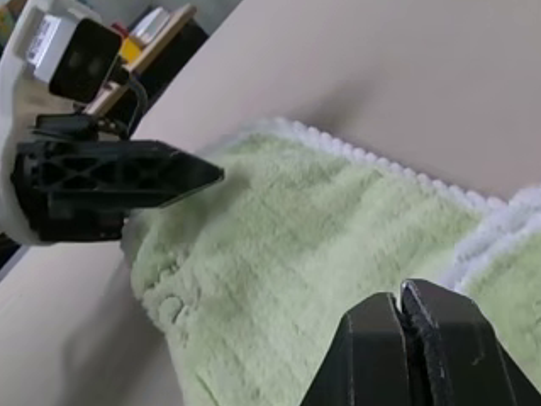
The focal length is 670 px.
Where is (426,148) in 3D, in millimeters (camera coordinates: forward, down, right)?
(247, -20, 58)

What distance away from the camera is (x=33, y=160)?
1.067ft

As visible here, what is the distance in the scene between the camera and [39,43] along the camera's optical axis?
1.107ft

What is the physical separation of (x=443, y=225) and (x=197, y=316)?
109 mm

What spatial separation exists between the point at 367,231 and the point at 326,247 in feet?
0.059

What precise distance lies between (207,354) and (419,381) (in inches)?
6.94

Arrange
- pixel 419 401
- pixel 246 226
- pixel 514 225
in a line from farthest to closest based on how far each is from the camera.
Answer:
pixel 246 226, pixel 514 225, pixel 419 401

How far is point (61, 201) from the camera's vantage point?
322 mm

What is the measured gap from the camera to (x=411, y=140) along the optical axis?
0.260 meters

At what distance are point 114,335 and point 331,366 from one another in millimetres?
276

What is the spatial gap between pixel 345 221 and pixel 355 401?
0.179m

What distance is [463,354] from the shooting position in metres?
0.070

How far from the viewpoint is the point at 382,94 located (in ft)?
1.015

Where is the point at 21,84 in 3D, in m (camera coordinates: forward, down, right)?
(0.341, -0.056, -0.119)

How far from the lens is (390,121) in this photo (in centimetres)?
28.4

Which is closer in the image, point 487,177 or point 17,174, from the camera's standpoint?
point 487,177

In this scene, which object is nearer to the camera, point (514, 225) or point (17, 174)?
point (514, 225)

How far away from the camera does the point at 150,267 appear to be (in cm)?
31.4

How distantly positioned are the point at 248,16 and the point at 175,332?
0.422 metres

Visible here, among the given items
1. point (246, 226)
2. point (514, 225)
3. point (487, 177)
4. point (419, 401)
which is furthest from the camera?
point (246, 226)

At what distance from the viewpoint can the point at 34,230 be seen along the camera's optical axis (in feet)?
1.117

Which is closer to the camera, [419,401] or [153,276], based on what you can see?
[419,401]

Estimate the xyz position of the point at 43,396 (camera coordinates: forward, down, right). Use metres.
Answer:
(0.347, 0.099, -0.116)
